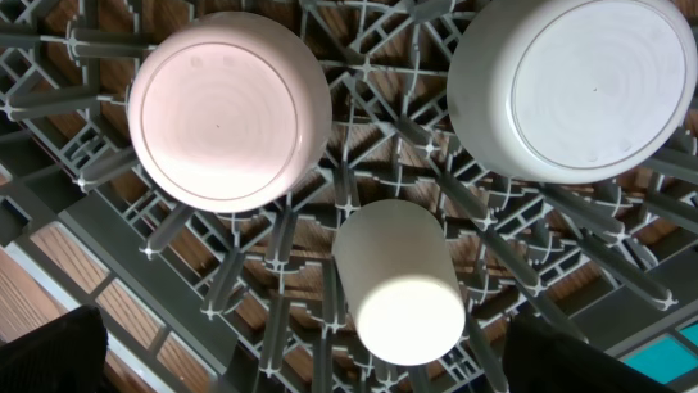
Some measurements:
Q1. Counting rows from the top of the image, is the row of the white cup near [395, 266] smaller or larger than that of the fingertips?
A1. Smaller.

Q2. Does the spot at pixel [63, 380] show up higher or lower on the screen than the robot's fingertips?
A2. Lower.

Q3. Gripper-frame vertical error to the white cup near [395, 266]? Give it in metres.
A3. 0.062 metres down.

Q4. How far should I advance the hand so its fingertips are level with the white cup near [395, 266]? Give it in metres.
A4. About 0.105 metres.

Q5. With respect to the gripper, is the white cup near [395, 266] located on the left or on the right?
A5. Right.

